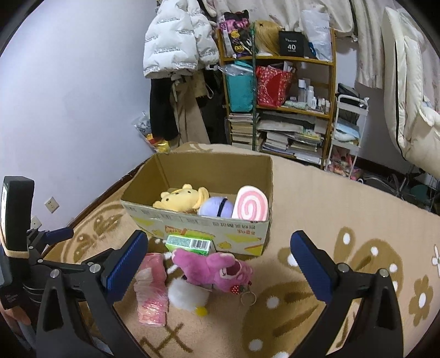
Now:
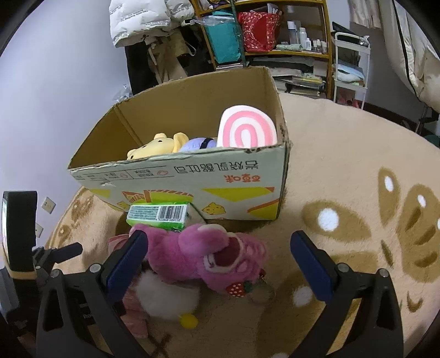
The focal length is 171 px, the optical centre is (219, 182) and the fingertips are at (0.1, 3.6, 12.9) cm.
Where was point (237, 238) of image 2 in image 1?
[238, 262]
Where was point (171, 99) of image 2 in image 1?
[201, 163]
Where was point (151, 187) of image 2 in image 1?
[190, 228]
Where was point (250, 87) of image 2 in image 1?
[258, 171]
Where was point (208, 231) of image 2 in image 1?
[226, 256]
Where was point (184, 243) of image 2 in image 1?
[211, 262]
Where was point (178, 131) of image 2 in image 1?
[202, 186]
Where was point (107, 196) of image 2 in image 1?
[146, 224]
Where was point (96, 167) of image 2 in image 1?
[154, 209]
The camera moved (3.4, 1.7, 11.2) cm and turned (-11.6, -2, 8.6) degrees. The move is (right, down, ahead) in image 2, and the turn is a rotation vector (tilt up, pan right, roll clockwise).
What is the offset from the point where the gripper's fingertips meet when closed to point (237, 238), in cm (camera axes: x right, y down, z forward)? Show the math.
Same point in image 1: (238, 262)
Lens distortion: too large to triangulate
Estimated depth: about 11.9 cm
Right of the camera = (x - centre x) * depth / focal length = (237 - 219) * 11.9 / 171 = 1.3 cm
Down from the camera = (y - centre y) * depth / focal length = (238 - 182) * 11.9 / 171 = 3.9 cm
Offset = (right, down, depth) - fingertips = (1.3, 3.9, 11.9) - (0.1, 3.6, 12.9) = (1.2, 0.3, -1.0) cm
Would the fingertips close on that exact spot? yes
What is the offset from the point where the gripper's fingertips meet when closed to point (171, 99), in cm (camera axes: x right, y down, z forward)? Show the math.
Same point in image 1: (201, 163)
Lens distortion: too large to triangulate
Estimated depth: about 21.7 cm
Right of the camera: about -6.9 cm
Down from the camera: about -12.0 cm
Offset = (right, down, depth) - fingertips = (-6.9, -12.0, 21.7) - (0.1, 3.6, 12.9) = (-7.0, -15.6, 8.8) cm
Would the fingertips close on that exact spot? no
